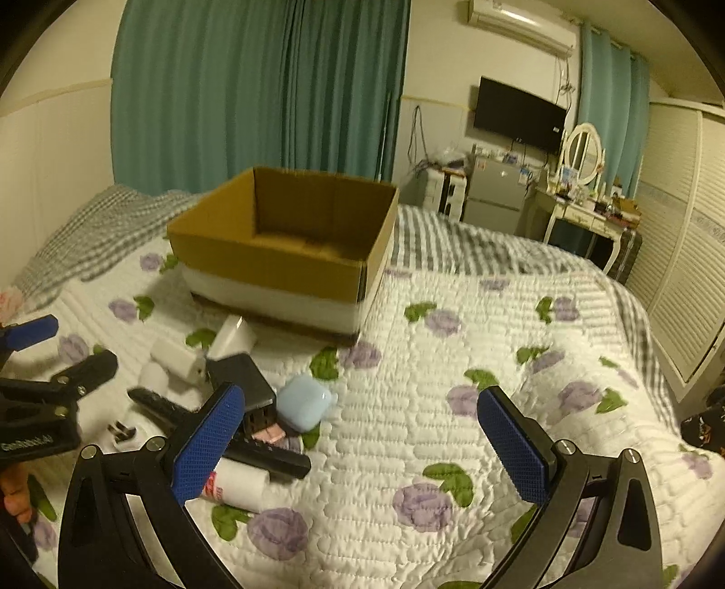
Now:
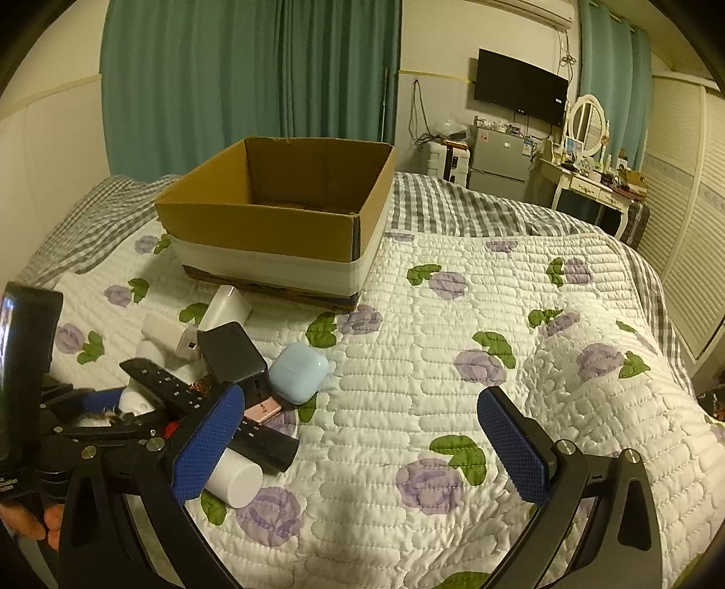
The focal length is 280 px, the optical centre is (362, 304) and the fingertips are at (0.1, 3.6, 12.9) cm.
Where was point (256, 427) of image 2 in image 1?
[262, 445]
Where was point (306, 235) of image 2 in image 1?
[315, 278]
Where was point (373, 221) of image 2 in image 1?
[376, 265]
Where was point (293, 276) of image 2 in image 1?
[299, 311]
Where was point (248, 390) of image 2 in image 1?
[256, 417]
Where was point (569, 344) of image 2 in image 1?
[553, 381]
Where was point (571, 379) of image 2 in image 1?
[552, 414]
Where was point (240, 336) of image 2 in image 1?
[249, 367]
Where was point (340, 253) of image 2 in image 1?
[346, 295]
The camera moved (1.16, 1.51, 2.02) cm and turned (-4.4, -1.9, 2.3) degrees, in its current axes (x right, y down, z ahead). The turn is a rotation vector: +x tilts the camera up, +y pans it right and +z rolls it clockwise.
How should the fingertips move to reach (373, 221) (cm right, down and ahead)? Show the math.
In image 1: (376, 265)
Lens distortion: too large to triangulate
Estimated depth ≈ 23.7 cm
Right of the camera ≈ 0.9 cm
Down from the camera ≈ -7.2 cm
From the fingertips = (right, down, depth) − fingertips = (0.9, -7.2, 23.7) − (0.1, 3.6, 12.9) = (0.8, -10.8, 10.8) cm
Between the fingers? no
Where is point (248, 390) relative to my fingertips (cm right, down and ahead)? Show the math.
In image 1: (256, 417)
Lens distortion: noticeable, but triangulation still works here
Corrected for the turn = (256, 417) rotated by (4.4, 1.9, -2.3) degrees = (273, 395)
Parallax in x = 273 − 248 = 25 px
Pixels from centre = 273 − 362 = -89 px
Depth = (focal length × move right − pixels from centre × move ahead) ÷ parallax = (280 × 1.16 − (-89) × 2.02) ÷ 25 = (324.8 − (-179.78)) ÷ 25 = 504.58 ÷ 25 = 20.2 cm
Right of the camera ≈ -9.1 cm
Down from the camera ≈ 6.9 cm
From the fingertips = (right, down, depth) − fingertips = (-9.1, 6.9, 20.2) − (0.1, 3.6, 12.9) = (-9.2, 3.3, 7.3) cm
Between the fingers? no
